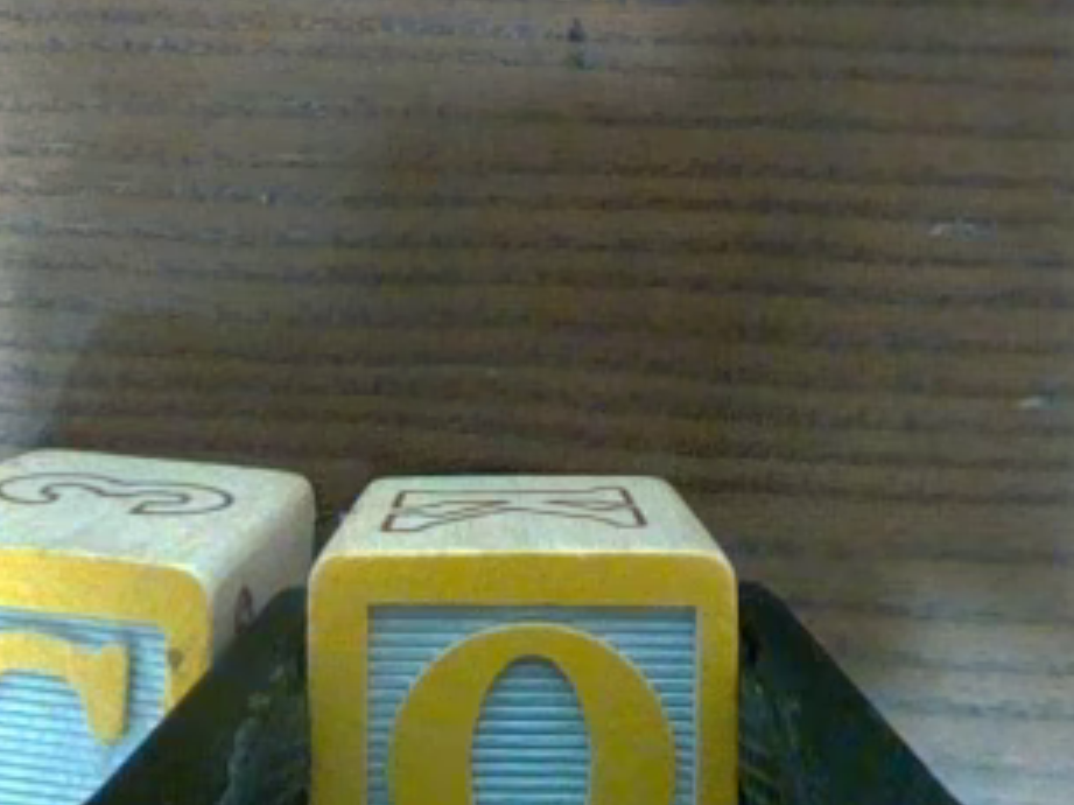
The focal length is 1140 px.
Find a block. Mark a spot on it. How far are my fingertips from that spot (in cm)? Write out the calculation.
Where the fingertips would meet: at (489, 660), depth ≈ 9.5 cm
Block: at (519, 600), depth ≈ 7.5 cm
Forward = object depth - fingertip depth = 7.5 - 9.5 = -2.0 cm
Right of the fingertips ≈ 0.2 cm
Down from the fingertips ≈ -1.1 cm
Total distance = √(forward² + right² + down²) = √((-2.0)² + 0.2² + (-1.1)²) = 2.3 cm
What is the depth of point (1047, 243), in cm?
10.4
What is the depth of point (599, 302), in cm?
10.8
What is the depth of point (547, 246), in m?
0.108
